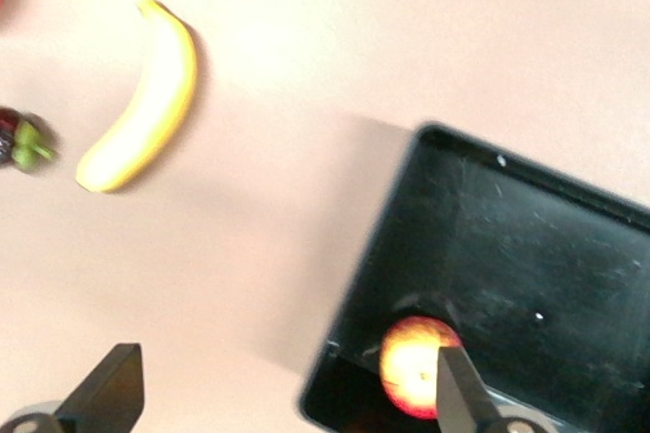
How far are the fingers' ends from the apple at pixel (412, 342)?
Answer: 10.1 inches
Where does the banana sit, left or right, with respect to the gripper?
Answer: left
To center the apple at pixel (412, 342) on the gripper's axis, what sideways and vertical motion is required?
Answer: right by 3.3 inches, down by 3.3 inches
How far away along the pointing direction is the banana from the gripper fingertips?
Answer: 11.4 inches
